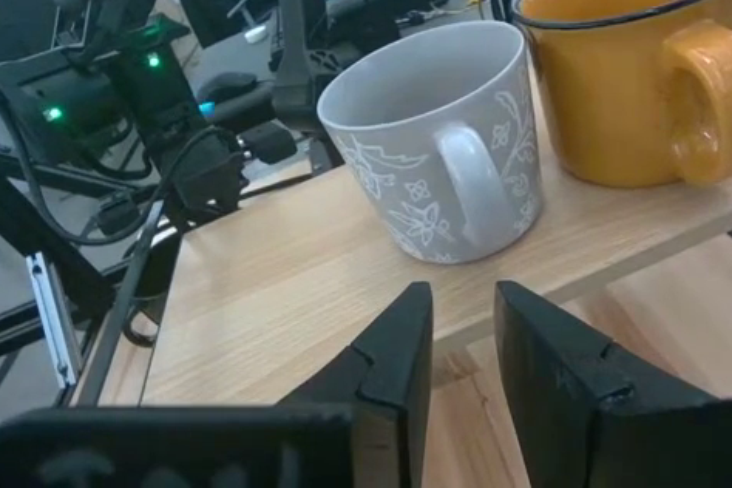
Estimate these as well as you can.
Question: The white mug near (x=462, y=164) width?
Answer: 8.4 cm

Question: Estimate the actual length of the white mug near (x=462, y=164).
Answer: 12.4 cm

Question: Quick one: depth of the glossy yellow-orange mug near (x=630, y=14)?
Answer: 19.5 cm

